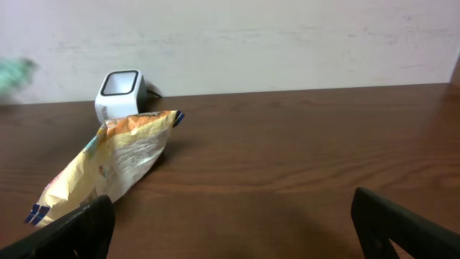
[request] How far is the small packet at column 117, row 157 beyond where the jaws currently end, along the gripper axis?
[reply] The small packet at column 117, row 157 is 0.188 metres ahead.
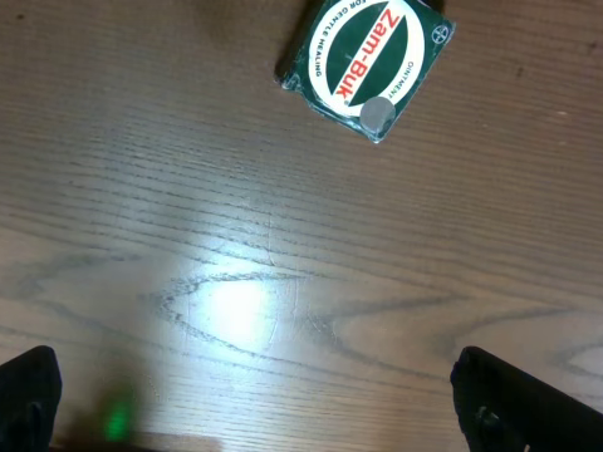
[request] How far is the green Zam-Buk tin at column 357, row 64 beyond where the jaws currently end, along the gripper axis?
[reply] The green Zam-Buk tin at column 357, row 64 is 0.135 metres ahead.
